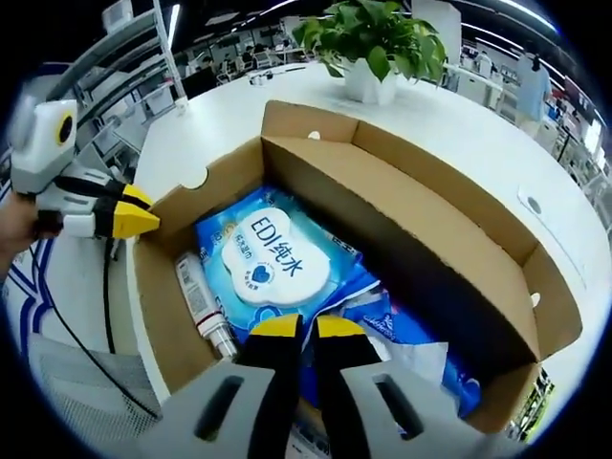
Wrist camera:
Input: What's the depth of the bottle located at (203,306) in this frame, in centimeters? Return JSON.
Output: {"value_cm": 14.5}
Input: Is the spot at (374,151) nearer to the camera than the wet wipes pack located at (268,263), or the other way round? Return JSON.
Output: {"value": "wet wipes pack located at (268,263)"}
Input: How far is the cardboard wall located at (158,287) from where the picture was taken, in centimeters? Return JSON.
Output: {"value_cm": 12.2}
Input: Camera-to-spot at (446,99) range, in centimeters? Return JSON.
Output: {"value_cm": 47.6}
